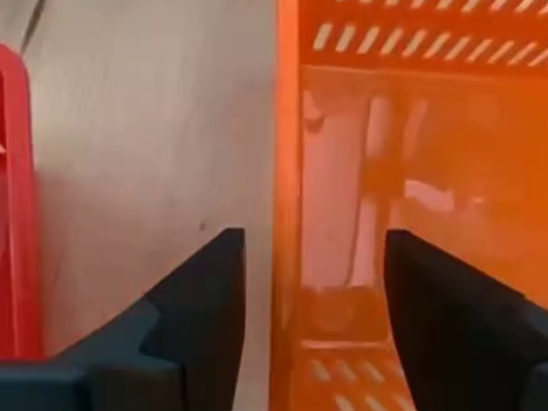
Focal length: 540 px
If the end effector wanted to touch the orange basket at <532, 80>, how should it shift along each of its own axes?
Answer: 7.9 centimeters to the right, then 2.4 centimeters up, then 7.9 centimeters forward
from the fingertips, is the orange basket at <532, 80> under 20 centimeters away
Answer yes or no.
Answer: yes
